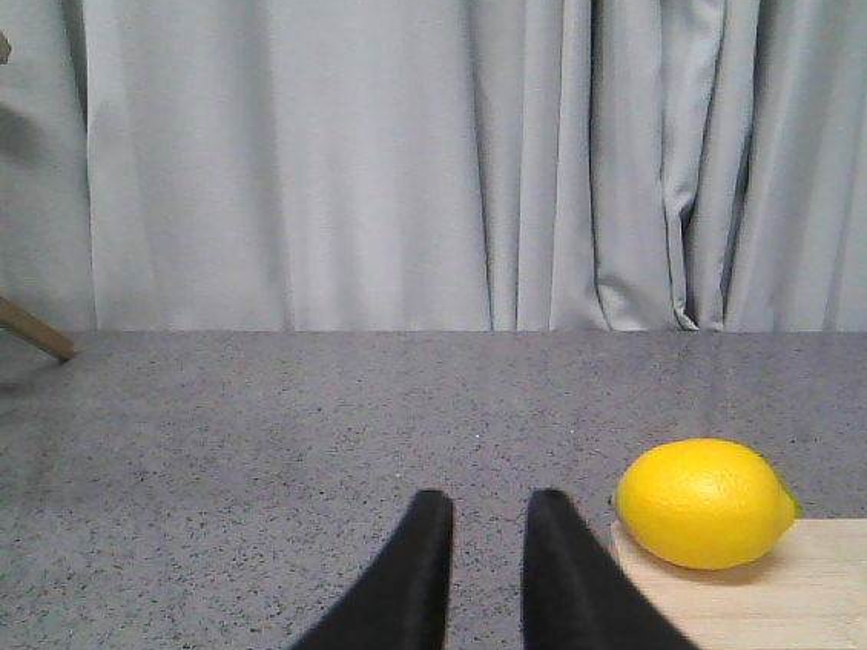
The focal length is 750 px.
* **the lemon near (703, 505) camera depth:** 37.7 cm.
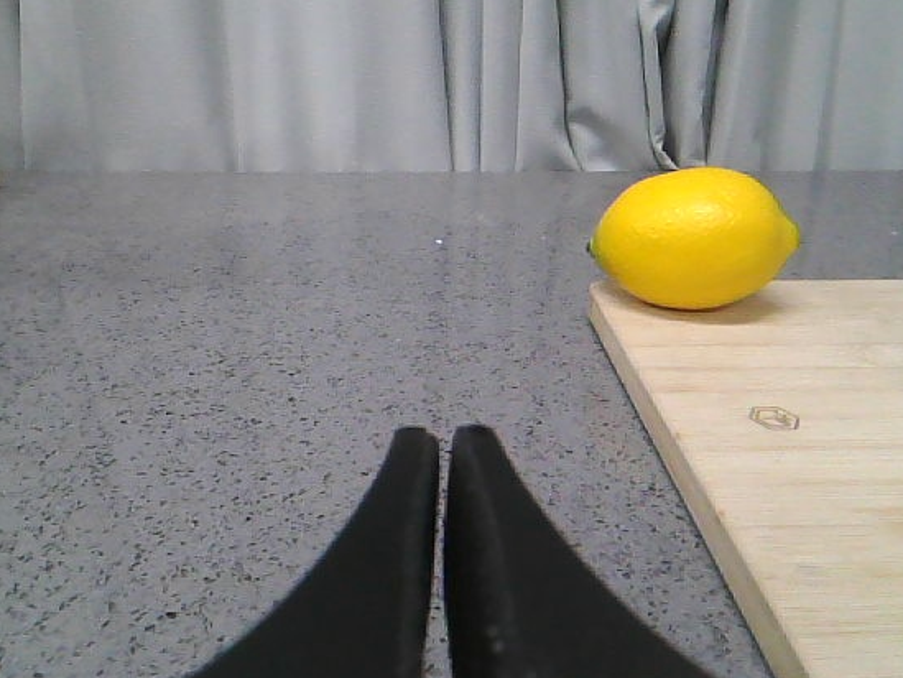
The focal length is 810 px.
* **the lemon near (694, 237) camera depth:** 35.8 cm.
